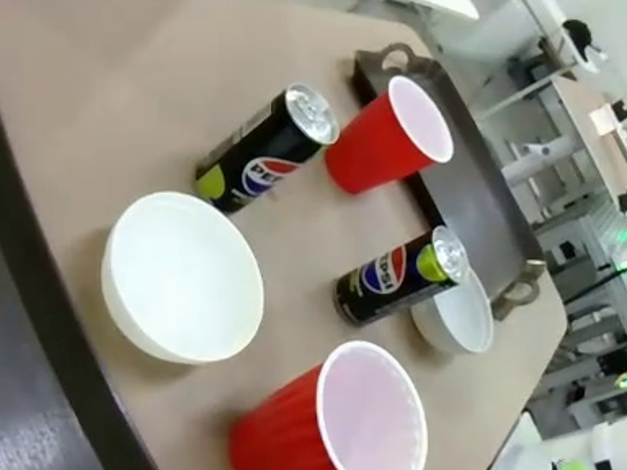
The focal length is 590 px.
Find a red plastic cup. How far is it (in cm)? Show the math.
Position in the image: (360, 452)
Edges: (247, 414), (424, 423)
Apparent size = √((424 - 247)² + (423 - 414)²) = 177 px
Actual size ≈ 11.6 cm
Distance from the camera = focal length × actual size / apparent size = 590 × 11.6 / 177 = 38.7 cm
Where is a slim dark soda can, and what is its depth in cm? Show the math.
Position in the image: (294, 126)
Edges: (245, 124), (283, 175)
Apparent size = √((283 - 245)² + (175 - 124)²) = 64 px
Actual size ≈ 4.6 cm
Distance from the camera = focal length × actual size / apparent size = 590 × 4.6 / 64 = 42.4 cm
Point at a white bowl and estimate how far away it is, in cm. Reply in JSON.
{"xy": [183, 289], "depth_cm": 34.7}
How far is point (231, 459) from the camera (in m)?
0.379
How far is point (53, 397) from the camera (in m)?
0.297
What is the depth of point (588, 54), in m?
3.053
